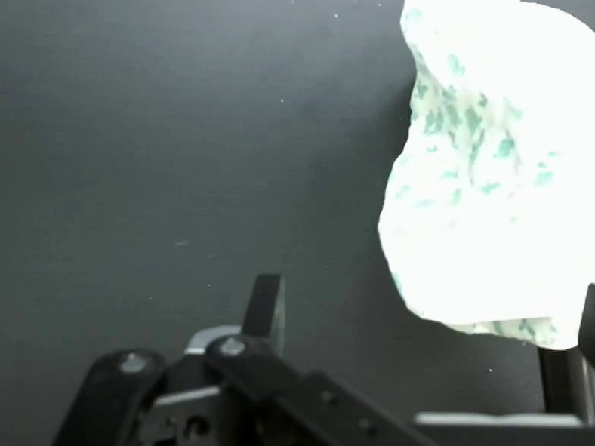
what is distance of the spot at [377, 68] to the camera
In centimeters, please. Digits only.
37.4
Tell me the distance from the camera to the matte black tabletop seen at [109, 150]. In centimeters, please. Digits only.
40.7
How much distance lies between the spot at [457, 333] and the matte black tabletop seen at [109, 150], point to point? In centimeters, please. Digits only.
29.2
what is distance of the spot at [204, 48] to the camera
In centimeters, please. Digits only.
38.2
